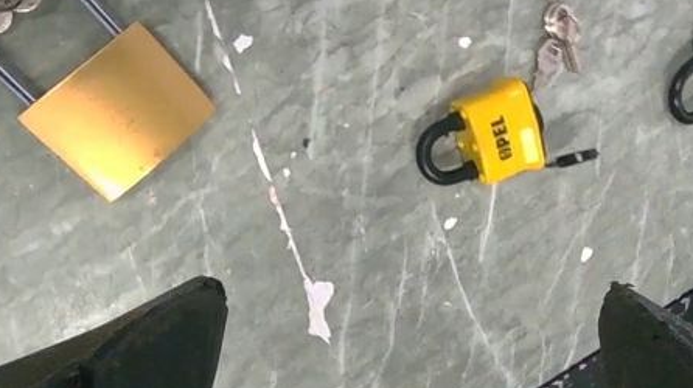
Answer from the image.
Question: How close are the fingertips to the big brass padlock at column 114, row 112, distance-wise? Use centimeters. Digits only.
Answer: 16.4

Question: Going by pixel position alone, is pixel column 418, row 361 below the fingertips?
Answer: yes

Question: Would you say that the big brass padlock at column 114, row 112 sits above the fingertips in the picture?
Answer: yes

